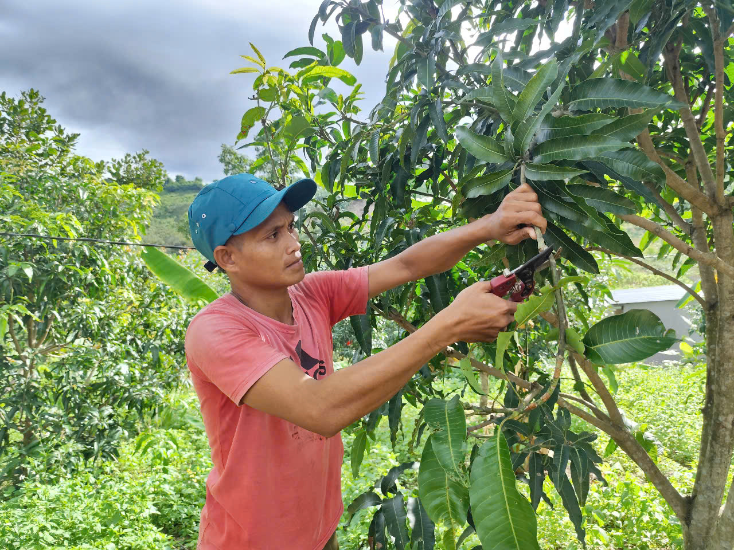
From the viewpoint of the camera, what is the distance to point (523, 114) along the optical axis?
0.85 m

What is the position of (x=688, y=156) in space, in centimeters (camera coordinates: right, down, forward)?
(94, -35, 148)

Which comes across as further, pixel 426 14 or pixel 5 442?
pixel 5 442

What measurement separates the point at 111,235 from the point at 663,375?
6.16 metres

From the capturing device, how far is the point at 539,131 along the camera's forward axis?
0.89 m

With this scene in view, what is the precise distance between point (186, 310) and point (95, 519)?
170 cm

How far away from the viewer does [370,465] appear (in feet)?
12.6

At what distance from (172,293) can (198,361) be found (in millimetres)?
3270

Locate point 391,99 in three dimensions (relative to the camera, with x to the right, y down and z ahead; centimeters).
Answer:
(6, -45, 129)

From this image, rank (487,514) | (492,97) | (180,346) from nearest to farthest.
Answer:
(487,514) → (492,97) → (180,346)

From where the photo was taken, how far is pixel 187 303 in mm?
4281

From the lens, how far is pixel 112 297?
3.75 meters

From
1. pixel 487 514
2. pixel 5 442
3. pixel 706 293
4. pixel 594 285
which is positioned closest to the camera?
pixel 487 514

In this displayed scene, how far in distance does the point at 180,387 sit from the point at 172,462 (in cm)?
138

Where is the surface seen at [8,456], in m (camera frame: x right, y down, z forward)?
(-2.61, 1.32, 3.68)

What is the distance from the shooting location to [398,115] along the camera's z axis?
1.43 metres

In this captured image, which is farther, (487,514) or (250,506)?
(250,506)

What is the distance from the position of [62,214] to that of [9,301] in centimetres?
66

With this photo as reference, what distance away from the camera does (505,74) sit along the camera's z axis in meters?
1.02

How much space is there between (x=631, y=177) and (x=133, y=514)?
3.08m

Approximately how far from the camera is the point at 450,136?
1.39 m

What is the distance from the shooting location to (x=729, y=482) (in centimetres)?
282

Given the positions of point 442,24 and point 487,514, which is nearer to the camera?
point 487,514
